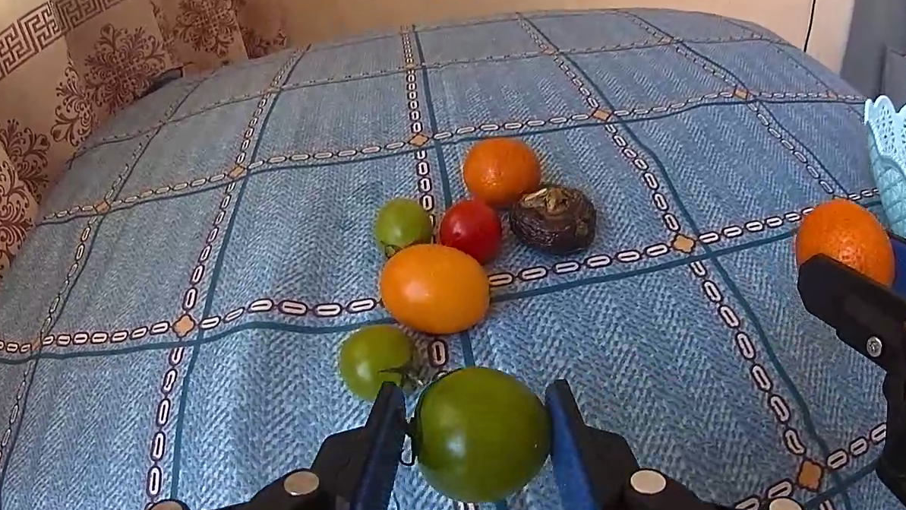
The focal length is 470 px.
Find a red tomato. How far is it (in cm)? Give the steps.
Pixel: (469, 229)
Edges: (444, 214), (501, 242)
Apparent size = sqrt((501 - 444)^2 + (242 - 214)^2) = 64 px
Actual size ≈ 2.9 cm
Distance = focal length * actual size / apparent size = 470 * 2.9 / 64 = 21.3 cm
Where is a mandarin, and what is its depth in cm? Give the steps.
Pixel: (500, 169)
Edges: (466, 186), (534, 152)
Apparent size = sqrt((534 - 466)^2 + (186 - 152)^2) = 76 px
Actual size ≈ 3.9 cm
Distance = focal length * actual size / apparent size = 470 * 3.9 / 76 = 24.1 cm
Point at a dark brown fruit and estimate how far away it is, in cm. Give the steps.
Pixel: (553, 216)
Edges: (507, 219), (596, 219)
Apparent size = 596 - 507 = 89 px
Actual size ≈ 4.2 cm
Distance = focal length * actual size / apparent size = 470 * 4.2 / 89 = 22.2 cm
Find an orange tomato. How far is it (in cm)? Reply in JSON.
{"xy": [434, 289], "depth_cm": 17.7}
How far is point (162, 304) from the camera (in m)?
0.21
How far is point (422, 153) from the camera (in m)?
0.29
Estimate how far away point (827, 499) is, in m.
0.12
